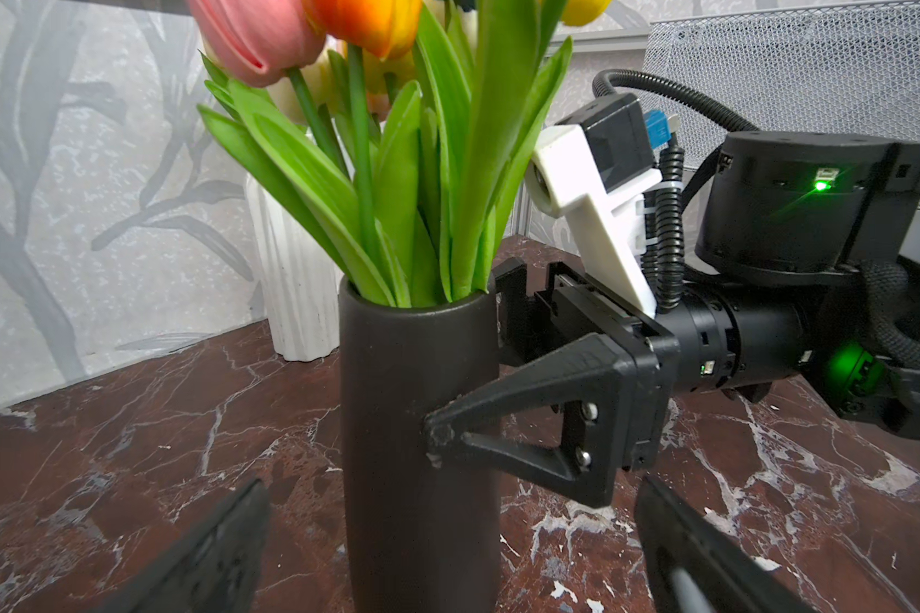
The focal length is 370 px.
Q1. The black vase at 415,356 — left of the gripper or not? Write 1 for yes and 0 for no.
A1. 1

Q2. Find the gripper displacement, left-right and up-down in the camera view, that aligns it with the green stem at 363,217. [cm]
A2. Left: 2.8 centimeters, up: 5.2 centimeters.

Q3. Forward gap along the gripper's axis between gripper tips and the green stem at 363,217, in cm?
A3. ~6.0 centimeters.

Q4. how much left or right till im lined up with the white vase at 301,274
[cm]
A4. Left: 16.0 centimeters.

Q5. Quick one: in the hand's frame, is the black vase at 415,356 up or down from the tool line, and how far, in cm?
A5. Up: 0.6 centimeters.

Q6. Estimate how much forward motion is left before the fingertips draw level with the white vase at 301,274. [cm]
A6. ~31.0 centimeters.

Q7. Along the gripper's pointing direction, would the black vase at 415,356 lie beyond a 2.9 centimeters advance? Write 1 for yes and 0 for no.
A7. 1

